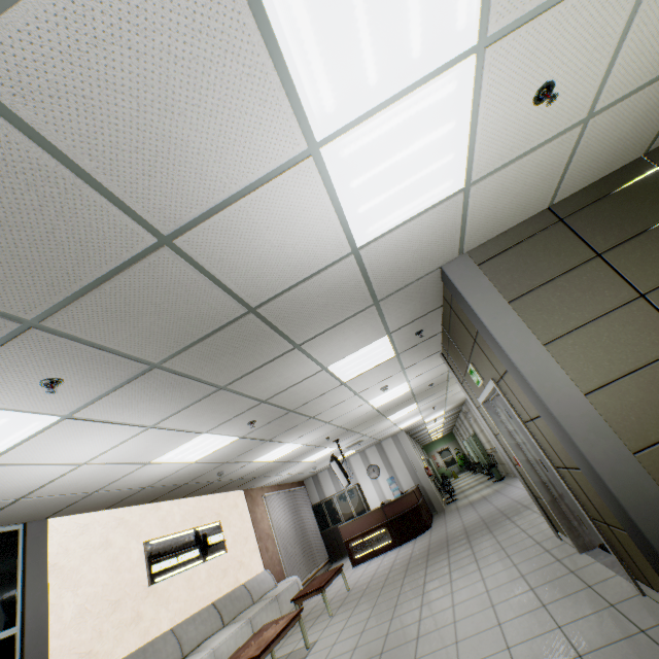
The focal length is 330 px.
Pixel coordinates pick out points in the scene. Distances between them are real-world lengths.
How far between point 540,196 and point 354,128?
2285mm

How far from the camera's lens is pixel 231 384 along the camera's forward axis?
3818 millimetres

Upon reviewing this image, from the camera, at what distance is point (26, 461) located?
339cm

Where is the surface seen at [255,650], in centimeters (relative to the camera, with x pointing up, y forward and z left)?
(-441, 453, 101)

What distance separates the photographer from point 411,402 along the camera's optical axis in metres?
9.39

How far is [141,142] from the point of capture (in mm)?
1460

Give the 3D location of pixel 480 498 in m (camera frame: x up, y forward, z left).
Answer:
(-5.93, 11.53, -5.28)

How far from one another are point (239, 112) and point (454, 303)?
9.97 ft

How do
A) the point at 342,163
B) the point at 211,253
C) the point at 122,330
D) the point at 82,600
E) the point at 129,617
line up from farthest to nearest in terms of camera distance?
1. the point at 129,617
2. the point at 82,600
3. the point at 122,330
4. the point at 211,253
5. the point at 342,163

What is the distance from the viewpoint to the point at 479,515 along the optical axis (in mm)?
9055

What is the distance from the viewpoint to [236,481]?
343 inches

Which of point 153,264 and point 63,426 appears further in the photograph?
point 63,426

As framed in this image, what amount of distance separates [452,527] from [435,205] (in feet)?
31.3

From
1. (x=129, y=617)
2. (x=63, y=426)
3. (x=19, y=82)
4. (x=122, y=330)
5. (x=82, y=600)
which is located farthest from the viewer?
(x=129, y=617)

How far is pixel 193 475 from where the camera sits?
6449 mm

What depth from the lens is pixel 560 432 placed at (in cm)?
276

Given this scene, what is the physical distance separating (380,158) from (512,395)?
2.88 m

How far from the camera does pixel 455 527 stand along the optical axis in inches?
352

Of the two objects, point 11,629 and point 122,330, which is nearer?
point 122,330

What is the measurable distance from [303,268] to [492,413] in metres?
4.00

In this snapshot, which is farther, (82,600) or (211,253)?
(82,600)

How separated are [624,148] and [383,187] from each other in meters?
2.58

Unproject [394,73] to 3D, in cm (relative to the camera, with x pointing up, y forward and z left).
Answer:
(128, 165, -33)
